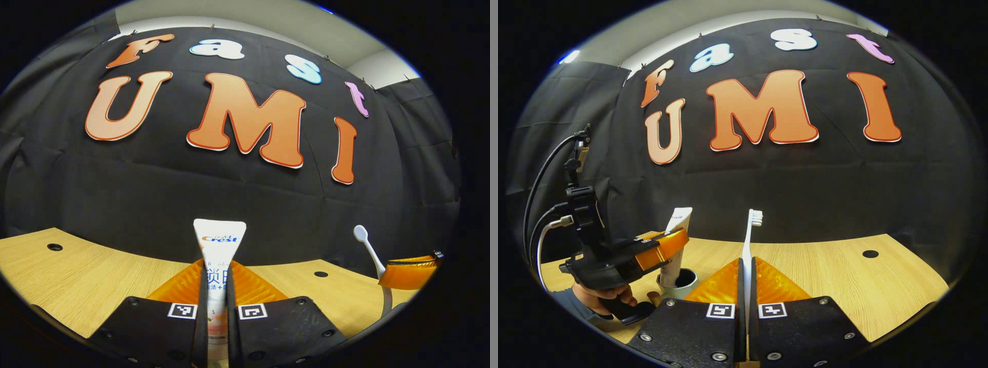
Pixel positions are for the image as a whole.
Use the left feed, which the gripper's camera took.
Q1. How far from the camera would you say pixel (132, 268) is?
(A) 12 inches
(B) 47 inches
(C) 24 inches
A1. A

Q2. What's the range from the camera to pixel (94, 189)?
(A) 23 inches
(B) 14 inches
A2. B

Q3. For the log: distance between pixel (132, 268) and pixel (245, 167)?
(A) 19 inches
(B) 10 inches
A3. A

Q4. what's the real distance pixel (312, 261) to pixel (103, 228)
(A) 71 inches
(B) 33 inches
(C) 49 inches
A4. B

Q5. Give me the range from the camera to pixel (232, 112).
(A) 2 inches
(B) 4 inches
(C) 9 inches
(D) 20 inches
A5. D

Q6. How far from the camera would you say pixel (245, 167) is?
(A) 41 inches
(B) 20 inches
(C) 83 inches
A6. B

